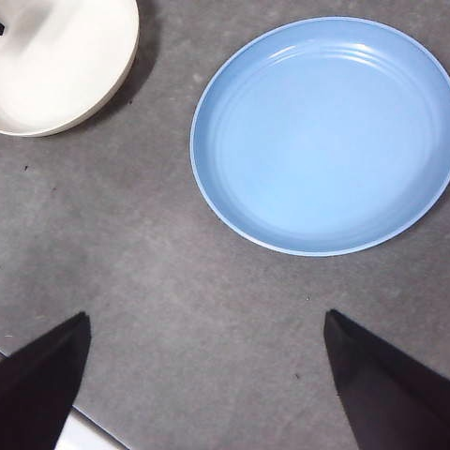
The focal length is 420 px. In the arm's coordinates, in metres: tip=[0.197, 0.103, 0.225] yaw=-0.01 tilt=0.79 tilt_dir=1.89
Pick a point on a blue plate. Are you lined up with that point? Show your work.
Blue plate: pixel (327, 126)
Spot straight below the gripper: (291, 362)
Gap right in the image ≈ 0.041 m
Gap up in the image ≈ 0.181 m
Image right, in the arm's axes = (cos(yaw), sin(yaw)) = (cos(-0.01), sin(-0.01)) = (1.000, -0.010)
Image up, in the arm's axes = (-sin(yaw), cos(yaw)) = (0.010, 1.000)
Move = gap right × image right + gap up × image up = 0.041 × (1.000, -0.010) + 0.181 × (0.010, 1.000) = (0.043, 0.181) m
New position = tip + move = (0.197, 0.103) + (0.043, 0.181) = (0.240, 0.284) m
Length of the move = √(0.043² + 0.181²) = 0.186 m
Lined up (within 0.02 m)? 0.186 ≥ 0.02, so no
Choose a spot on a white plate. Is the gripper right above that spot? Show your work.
White plate: pixel (36, 80)
Spot straight below the gripper: (291, 362)
Gap right in the image ≈ -0.242 m
Gap up in the image ≈ 0.276 m
Image right, in the arm's axes = (cos(yaw), sin(yaw)) = (cos(-0.01), sin(-0.01)) = (1.000, -0.010)
Image up, in the arm's axes = (-sin(yaw), cos(yaw)) = (0.010, 1.000)
Move = gap right × image right + gap up × image up = -0.242 × (1.000, -0.010) + 0.276 × (0.010, 1.000) = (-0.239, 0.278) m
New position = tip + move = (0.197, 0.103) + (-0.239, 0.278) = (-0.042, 0.381) m
Length of the move = √((-0.239)² + 0.278²) = 0.367 m
Lined up (within 0.02 m)? 0.367 ≥ 0.02, so no
